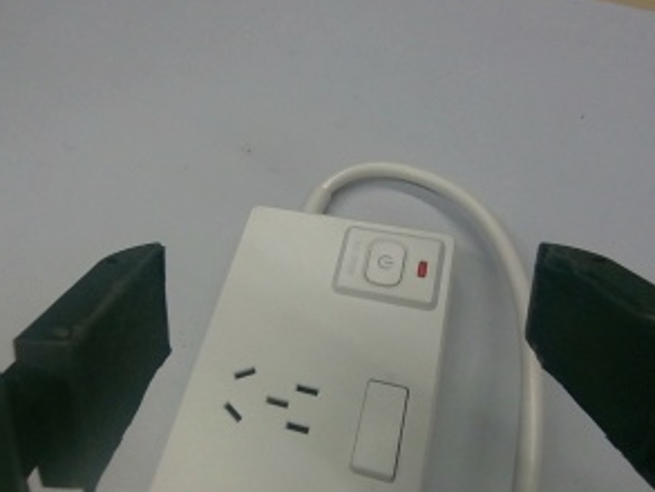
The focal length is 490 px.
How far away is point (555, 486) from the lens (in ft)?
0.55

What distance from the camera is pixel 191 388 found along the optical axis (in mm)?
170

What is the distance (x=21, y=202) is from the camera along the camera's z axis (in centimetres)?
25.0

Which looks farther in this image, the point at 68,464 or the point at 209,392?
the point at 209,392

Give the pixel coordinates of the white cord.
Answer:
(454, 197)

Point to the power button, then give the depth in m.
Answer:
(383, 267), 0.181 m

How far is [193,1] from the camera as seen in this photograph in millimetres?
316

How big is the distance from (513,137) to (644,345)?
0.18m

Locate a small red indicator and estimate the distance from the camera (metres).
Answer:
(423, 269), 0.180 metres

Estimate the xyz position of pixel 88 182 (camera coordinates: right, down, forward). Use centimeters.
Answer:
(-12.8, -3.4, 25.2)

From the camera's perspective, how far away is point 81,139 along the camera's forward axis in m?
0.27

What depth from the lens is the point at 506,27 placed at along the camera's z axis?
269 millimetres

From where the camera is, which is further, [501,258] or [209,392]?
[501,258]

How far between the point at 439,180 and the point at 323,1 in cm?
15.9

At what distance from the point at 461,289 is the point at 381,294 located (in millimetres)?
44

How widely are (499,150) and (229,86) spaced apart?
151 millimetres

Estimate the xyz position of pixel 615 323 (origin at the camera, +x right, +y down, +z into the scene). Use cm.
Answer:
(4.5, 1.2, 7.8)

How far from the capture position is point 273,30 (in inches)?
11.52

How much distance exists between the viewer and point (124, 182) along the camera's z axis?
0.818ft
